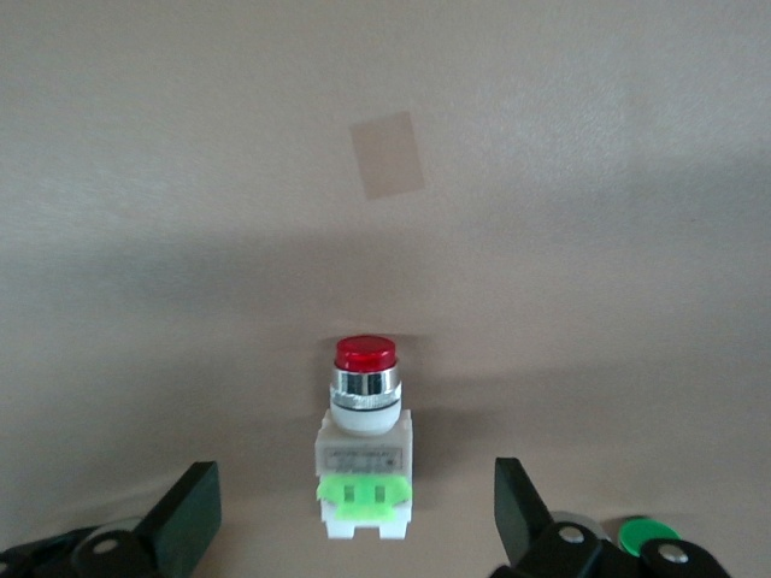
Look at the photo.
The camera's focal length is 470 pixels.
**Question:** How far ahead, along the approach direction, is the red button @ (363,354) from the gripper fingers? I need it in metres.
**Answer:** 0.007 meters

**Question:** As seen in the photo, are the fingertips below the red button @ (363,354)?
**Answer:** yes

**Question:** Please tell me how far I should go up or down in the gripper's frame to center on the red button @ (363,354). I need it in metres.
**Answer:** up: 0.040 meters

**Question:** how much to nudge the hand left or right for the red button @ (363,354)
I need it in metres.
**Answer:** right: 0.001 meters

